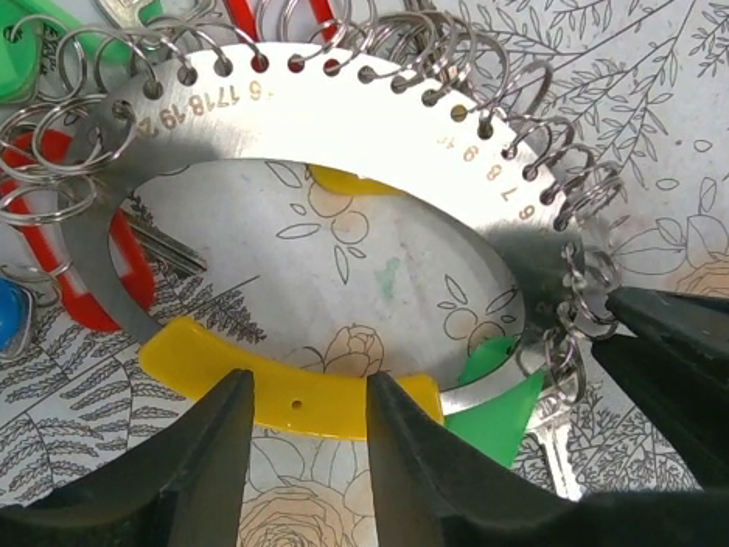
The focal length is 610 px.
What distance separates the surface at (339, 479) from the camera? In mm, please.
~165 millimeters.

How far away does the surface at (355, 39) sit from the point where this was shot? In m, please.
~0.148 meters.

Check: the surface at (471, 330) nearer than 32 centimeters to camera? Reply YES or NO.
YES.

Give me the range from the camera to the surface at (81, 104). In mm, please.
~131 millimeters.

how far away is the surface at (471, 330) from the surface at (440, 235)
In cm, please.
~2.8 centimeters.

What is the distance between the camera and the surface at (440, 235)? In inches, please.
~6.5 inches.

